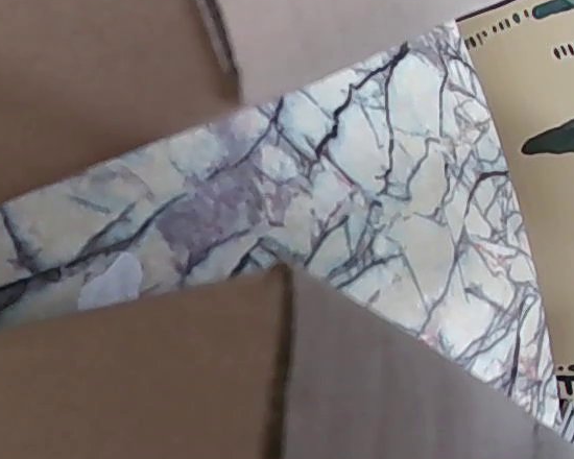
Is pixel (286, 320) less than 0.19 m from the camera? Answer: Yes
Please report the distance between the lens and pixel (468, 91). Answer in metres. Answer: The depth is 0.633 m.
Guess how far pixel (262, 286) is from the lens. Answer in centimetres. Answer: It's about 9.5 cm away.
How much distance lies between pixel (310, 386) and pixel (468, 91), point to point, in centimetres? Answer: About 58.9 cm, straight-line.
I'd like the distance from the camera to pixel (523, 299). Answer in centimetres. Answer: The camera is 64.4 cm from pixel (523, 299).
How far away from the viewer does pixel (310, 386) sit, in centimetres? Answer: Roughly 9.1 cm.
